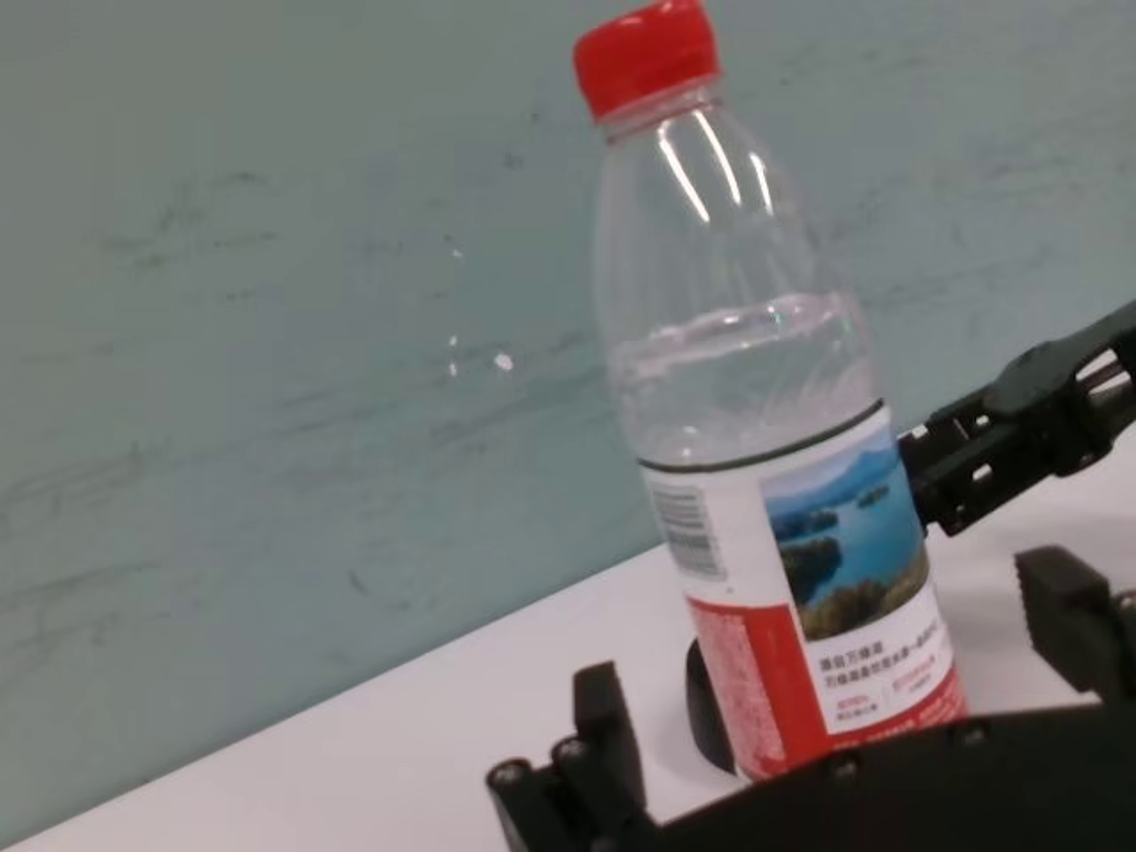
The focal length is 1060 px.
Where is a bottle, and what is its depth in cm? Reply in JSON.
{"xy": [755, 416], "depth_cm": 23.7}
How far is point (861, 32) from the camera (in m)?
0.606
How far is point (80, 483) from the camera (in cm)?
46.5
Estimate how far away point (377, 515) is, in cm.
51.9
